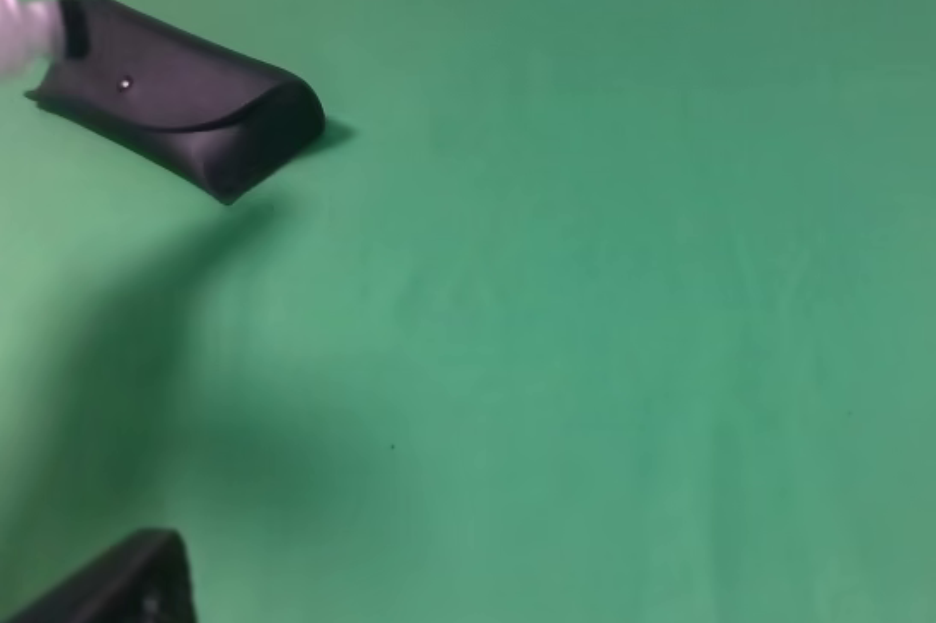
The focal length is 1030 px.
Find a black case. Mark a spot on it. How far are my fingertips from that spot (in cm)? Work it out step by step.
Where the fingertips would meet: pixel (584, 571), depth ≈ 12.0 cm
Black case: pixel (180, 101), depth ≈ 53.2 cm
Forward = object depth - fingertip depth = 53.2 - 12.0 = 41.2 cm
Right of the fingertips ≈ -19.1 cm
Down from the fingertips ≈ -13.6 cm
Distance = √(forward² + right² + down²) = √(41.2² + (-19.1)² + (-13.6)²) = 47.4 cm
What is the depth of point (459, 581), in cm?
38.2
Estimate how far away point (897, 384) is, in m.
0.415
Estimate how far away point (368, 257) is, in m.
0.497
